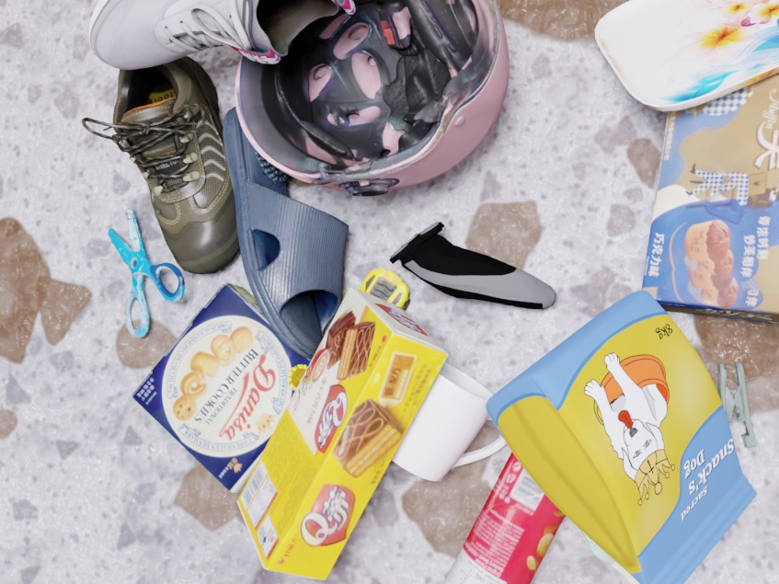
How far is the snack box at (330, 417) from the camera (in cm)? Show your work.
Edge pixels: (403, 312), (263, 567)
Real size parallel to the image plane ≈ 25.6 cm
Size in the image = sqrt((403 - 263)^2 + (567 - 312)^2) = 291 px
Focal length ≈ 840 px
Depth = focal length * real size / size in the image = 840 * 25.6 / 291 = 73.9 cm
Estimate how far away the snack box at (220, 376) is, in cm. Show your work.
Edge pixels: (265, 319), (170, 434)
Real size parallel to the image plane ≈ 14.5 cm
Size in the image = sqrt((265 - 170)^2 + (434 - 319)^2) = 149 px
Depth = focal length * real size / size in the image = 840 * 14.5 / 149 = 81.7 cm
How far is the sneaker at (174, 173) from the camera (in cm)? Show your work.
Edge pixels: (119, 72), (239, 250)
Real size parallel to the image plane ≈ 20.5 cm
Size in the image = sqrt((239 - 119)^2 + (250 - 72)^2) = 215 px
Depth = focal length * real size / size in the image = 840 * 20.5 / 215 = 80.1 cm
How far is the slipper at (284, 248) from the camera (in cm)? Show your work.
Edge pixels: (234, 109), (309, 357)
Real size parallel to the image plane ≈ 24.5 cm
Size in the image = sqrt((309 - 234)^2 + (357 - 109)^2) = 259 px
Depth = focal length * real size / size in the image = 840 * 24.5 / 259 = 79.5 cm
